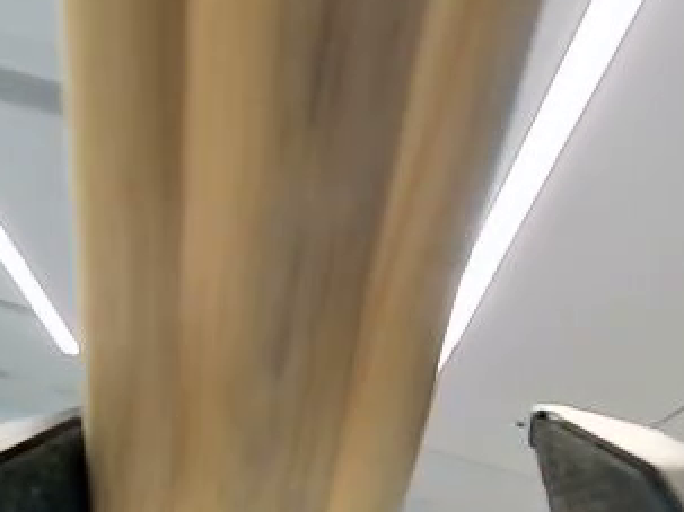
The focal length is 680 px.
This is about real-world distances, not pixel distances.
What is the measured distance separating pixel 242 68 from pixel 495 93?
0.074 feet

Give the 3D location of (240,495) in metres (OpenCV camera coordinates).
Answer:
(-0.012, 0.028, 0.078)

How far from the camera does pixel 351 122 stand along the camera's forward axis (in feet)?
0.205

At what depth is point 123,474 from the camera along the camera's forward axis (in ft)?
0.257

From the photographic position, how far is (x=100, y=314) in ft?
0.237

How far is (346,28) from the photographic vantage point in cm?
5.8

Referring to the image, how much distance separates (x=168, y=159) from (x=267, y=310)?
18 mm

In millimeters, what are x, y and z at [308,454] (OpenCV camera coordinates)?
(-4, 23, 77)

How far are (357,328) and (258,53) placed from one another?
0.029 metres

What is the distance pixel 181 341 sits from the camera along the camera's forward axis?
72 mm

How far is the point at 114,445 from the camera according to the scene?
77mm

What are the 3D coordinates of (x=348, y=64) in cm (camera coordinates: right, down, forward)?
(0.0, -1.6, 6.0)

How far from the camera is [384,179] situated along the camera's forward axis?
0.066 m

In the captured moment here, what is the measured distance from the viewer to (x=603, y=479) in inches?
3.09

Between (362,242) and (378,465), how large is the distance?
29mm

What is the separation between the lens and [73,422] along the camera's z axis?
8.4 cm

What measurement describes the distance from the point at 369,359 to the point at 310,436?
0.011 meters
